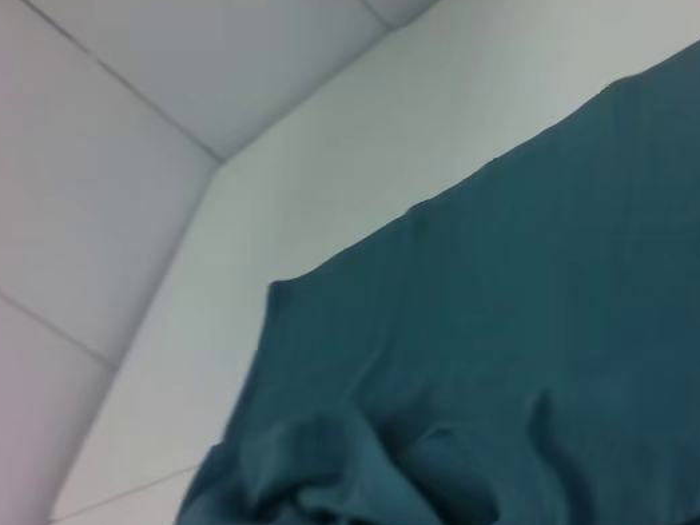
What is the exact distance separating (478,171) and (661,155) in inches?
6.98

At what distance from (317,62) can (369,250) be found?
514 millimetres

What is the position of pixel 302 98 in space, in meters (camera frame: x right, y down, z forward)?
(-0.069, -0.240, 1.174)

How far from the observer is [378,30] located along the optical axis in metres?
1.065

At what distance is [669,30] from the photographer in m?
0.556

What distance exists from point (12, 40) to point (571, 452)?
999 millimetres

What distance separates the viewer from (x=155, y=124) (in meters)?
1.239

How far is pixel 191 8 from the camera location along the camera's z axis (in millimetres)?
1092

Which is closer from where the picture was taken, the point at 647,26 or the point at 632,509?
the point at 632,509

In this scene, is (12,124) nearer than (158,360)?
No

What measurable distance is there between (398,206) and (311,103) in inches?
18.92

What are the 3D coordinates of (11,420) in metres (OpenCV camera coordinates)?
(-0.398, 0.185, 0.964)

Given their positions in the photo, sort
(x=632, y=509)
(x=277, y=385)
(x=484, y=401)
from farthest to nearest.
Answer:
(x=277, y=385) > (x=484, y=401) > (x=632, y=509)

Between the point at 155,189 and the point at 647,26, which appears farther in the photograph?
the point at 155,189

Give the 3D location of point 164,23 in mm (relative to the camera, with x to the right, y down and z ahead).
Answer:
(-255, -330, 1117)

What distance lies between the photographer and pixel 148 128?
1.229 m

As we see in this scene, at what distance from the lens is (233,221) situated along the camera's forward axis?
1.072 m

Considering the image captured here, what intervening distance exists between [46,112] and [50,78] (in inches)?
2.21

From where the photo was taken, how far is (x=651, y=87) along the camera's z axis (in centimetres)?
52.7

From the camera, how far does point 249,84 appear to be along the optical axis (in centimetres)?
117.2

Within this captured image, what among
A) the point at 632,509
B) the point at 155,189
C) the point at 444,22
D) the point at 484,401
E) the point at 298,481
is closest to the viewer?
the point at 632,509

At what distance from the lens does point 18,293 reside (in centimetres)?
101.5

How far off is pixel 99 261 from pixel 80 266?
1.13 inches
